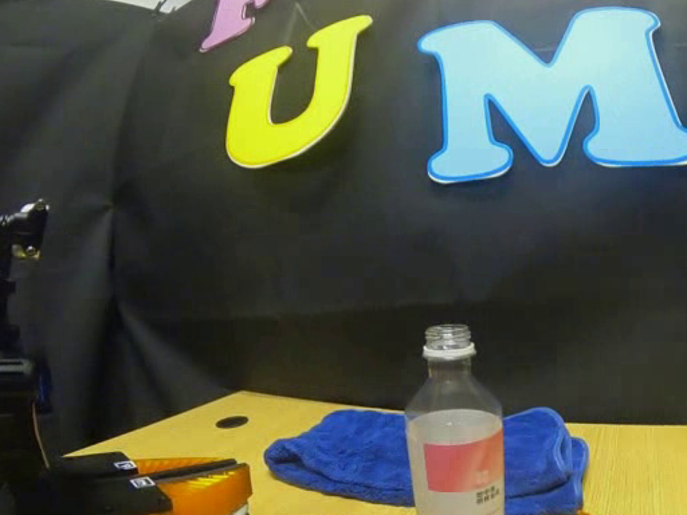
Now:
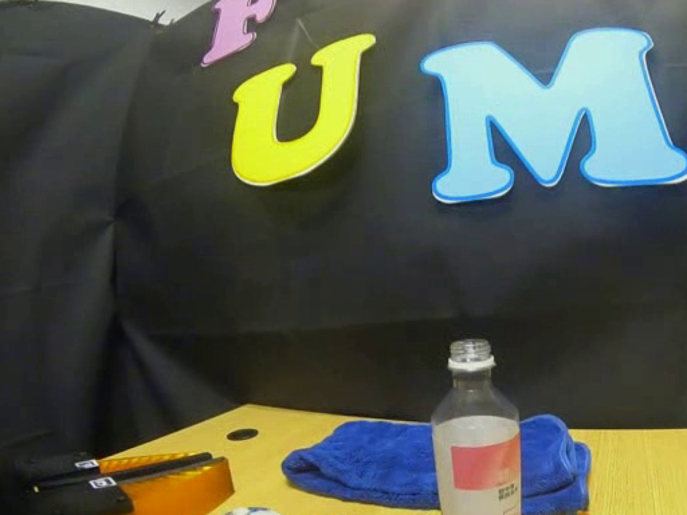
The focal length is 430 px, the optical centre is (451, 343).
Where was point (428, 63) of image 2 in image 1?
[425, 43]
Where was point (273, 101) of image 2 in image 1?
[268, 83]
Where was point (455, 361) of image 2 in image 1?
[431, 348]
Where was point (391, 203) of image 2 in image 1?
[385, 184]
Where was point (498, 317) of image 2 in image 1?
[496, 303]
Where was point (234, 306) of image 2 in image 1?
[228, 291]
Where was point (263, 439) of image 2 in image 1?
[252, 427]
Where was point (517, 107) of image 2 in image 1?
[517, 86]
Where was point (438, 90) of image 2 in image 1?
[434, 69]
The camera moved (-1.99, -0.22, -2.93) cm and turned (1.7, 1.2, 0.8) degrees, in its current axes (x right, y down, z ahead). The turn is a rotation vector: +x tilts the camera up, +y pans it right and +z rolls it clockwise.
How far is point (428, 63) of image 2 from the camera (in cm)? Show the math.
Match in image 1: (425, 43)
Lens distortion: too large to triangulate
Depth by eye ≈ 58.5 cm
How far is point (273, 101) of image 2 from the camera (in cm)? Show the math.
Match in image 1: (268, 83)
Lens distortion: too large to triangulate
Depth by eye ≈ 67.8 cm
